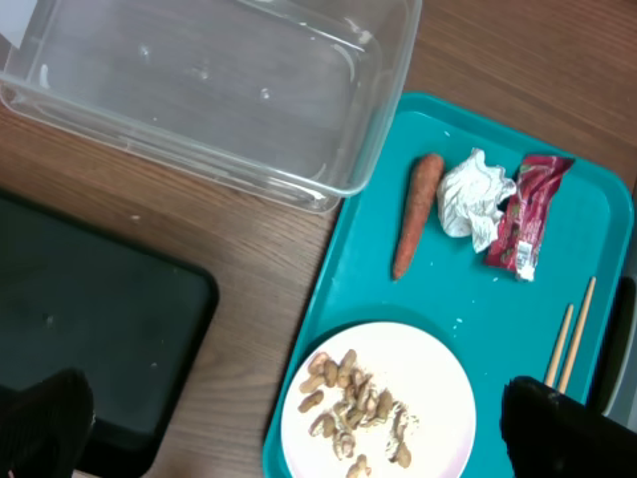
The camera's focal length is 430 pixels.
**Does the surface at x=540, y=138 lie farther from the camera than the surface at x=86, y=292? Answer in JSON.**
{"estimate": true}

**is the surface at x=86, y=324 more distant from the lens than the surface at x=613, y=209
Answer in JSON.**
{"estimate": false}

**Please tell me the depth of the surface at x=271, y=254 as seen from the camera. (Unit: cm) Answer in JSON.**
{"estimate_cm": 41.0}

**Distance of the surface at x=210, y=345 from the lens? (Unit: cm) Answer in JSON.**
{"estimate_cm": 39.5}

**What's the depth to the surface at x=364, y=372? (Unit: cm) Answer in JSON.**
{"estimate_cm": 41.4}

**In three-dimensional space, how far apart are the surface at x=210, y=345 and the surface at x=540, y=138? (Unit: cm) Answer in JSON.**
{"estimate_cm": 40.6}

